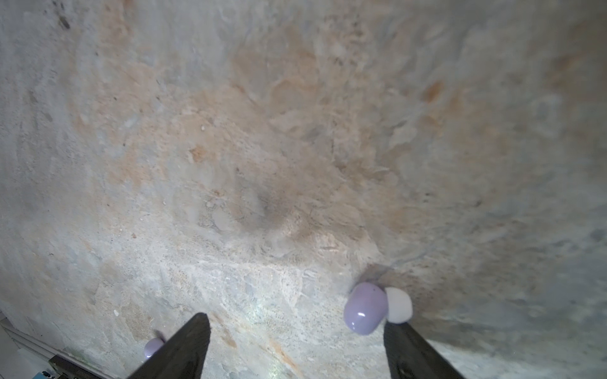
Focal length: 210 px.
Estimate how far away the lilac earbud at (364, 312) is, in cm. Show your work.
Physical size: about 2.0 cm
Edge pixels: (355, 332), (377, 286)
Size in pixels = sqrt((377 - 355)^2 + (332 - 286)^2) = 51 px
Distance from the camera = focal length * physical size / size in pixels = 210 * 2.0 / 51 = 8.2 cm
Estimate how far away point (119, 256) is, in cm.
16.3
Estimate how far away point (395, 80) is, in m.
0.06
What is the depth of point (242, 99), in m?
0.08
